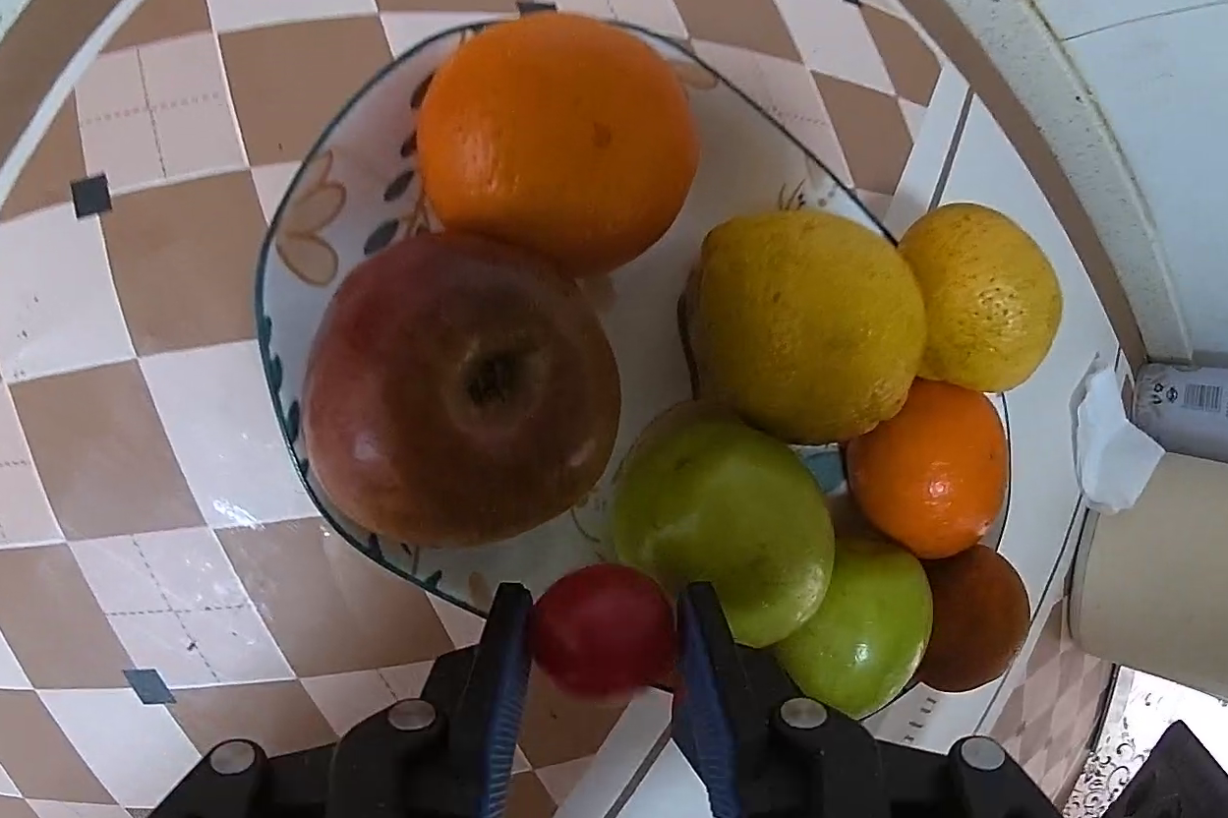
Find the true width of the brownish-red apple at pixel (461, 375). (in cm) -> Around 5.8 cm, I'd say.
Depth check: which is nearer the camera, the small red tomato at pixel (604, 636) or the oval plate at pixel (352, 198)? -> Should be the small red tomato.
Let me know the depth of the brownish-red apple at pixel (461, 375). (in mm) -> I'd estimate 95 mm.
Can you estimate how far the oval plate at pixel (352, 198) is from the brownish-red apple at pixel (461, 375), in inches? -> 2.7 in
